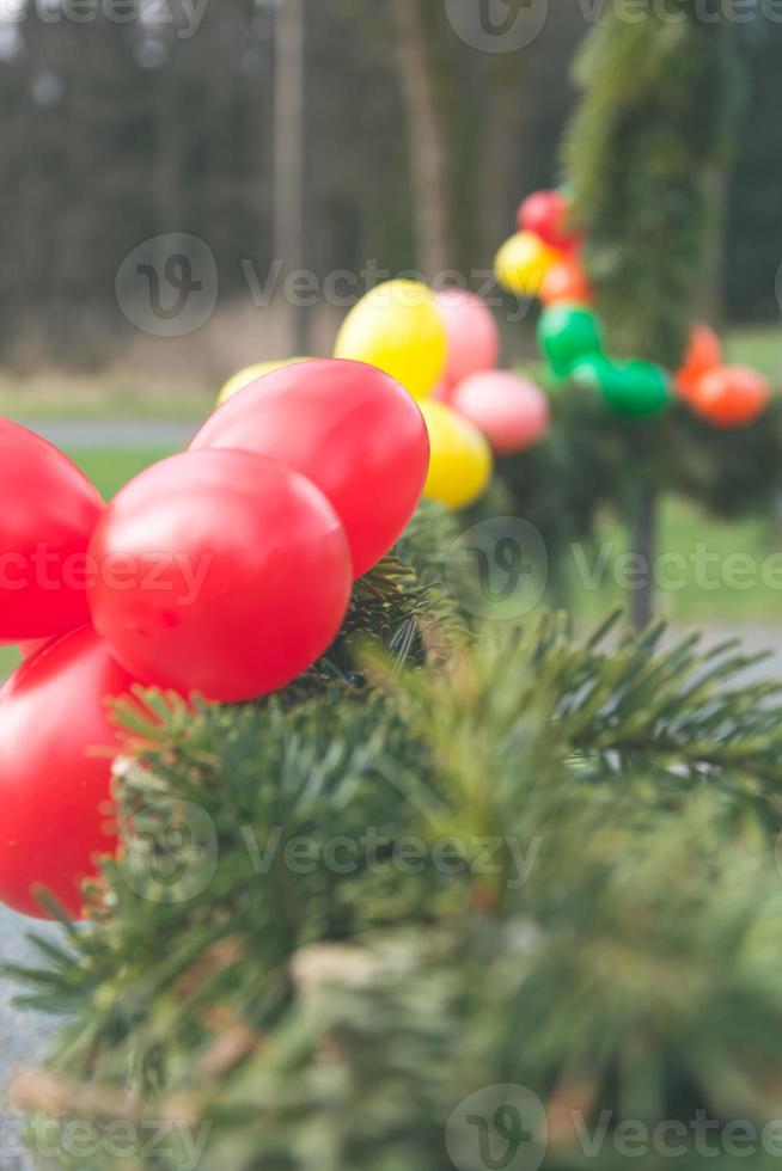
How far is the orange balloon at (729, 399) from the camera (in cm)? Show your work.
Edge pixels: (687, 395), (770, 395)
Actual span ≈ 25.2 cm
Span in the image = 770 - 687 = 83 px
Focal length ≈ 1300 px
Distance from the camera = focal length · actual span / span in the image = 1300 · 25.2 / 83 = 394.7 cm
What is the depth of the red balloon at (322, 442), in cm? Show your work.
Edge pixels: (232, 394), (403, 531)
Actual span ≈ 16.4 cm
Span in the image = √((403 - 232)² + (531 - 394)²) = 219 px
Distance from the camera = focal length · actual span / span in the image = 1300 · 16.4 / 219 = 97.4 cm
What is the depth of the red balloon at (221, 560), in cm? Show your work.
Edge pixels: (87, 575), (352, 575)
Actual span ≈ 16.6 cm
Span in the image = 352 - 87 = 265 px
Distance from the camera = focal length · actual span / span in the image = 1300 · 16.6 / 265 = 81.4 cm
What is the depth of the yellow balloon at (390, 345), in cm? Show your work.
Edge pixels: (346, 316), (445, 368)
Actual span ≈ 19.1 cm
Span in the image = √((445 - 346)² + (368 - 316)²) = 112 px
Distance from the camera = focal length · actual span / span in the image = 1300 · 19.1 / 112 = 221.7 cm
